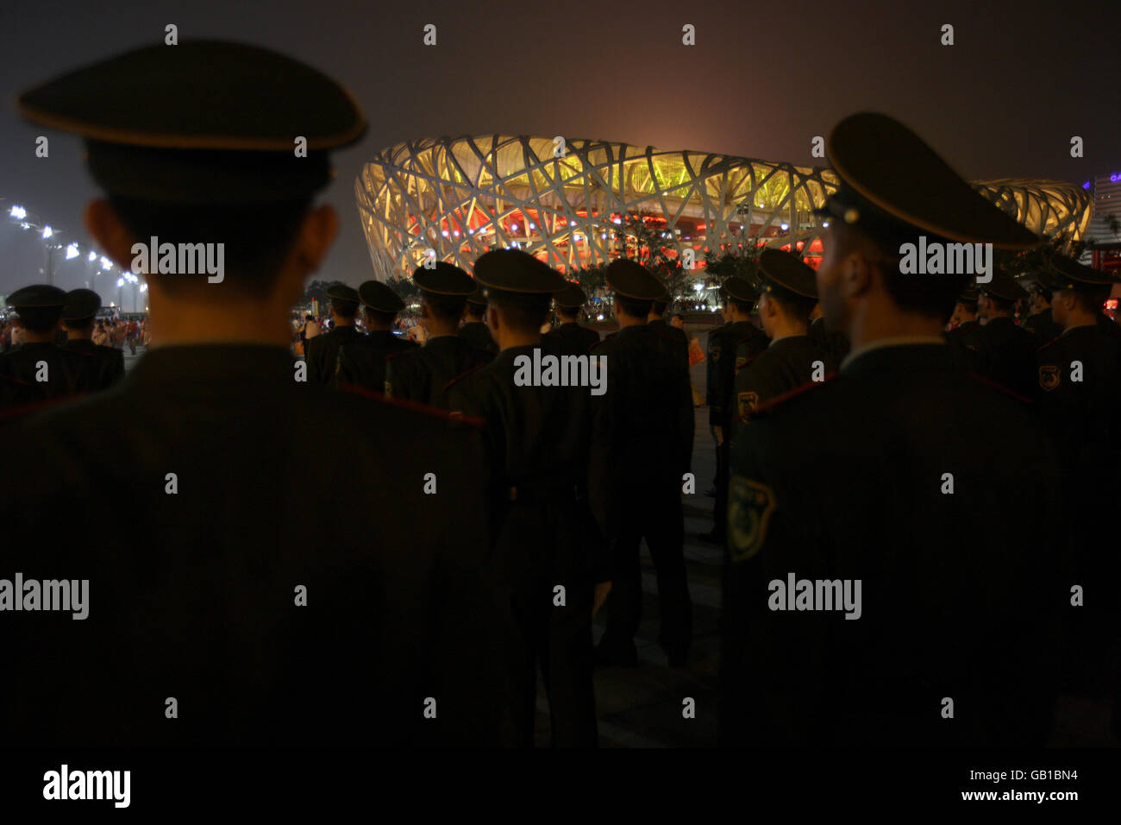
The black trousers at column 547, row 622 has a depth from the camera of 287 cm.
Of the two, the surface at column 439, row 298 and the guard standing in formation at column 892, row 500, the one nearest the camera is the guard standing in formation at column 892, row 500.
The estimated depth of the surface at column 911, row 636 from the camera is 150 cm.
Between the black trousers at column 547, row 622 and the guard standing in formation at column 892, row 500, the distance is 154 cm.
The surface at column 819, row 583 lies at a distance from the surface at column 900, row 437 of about 24 cm.
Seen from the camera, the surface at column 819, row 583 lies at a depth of 149 cm.
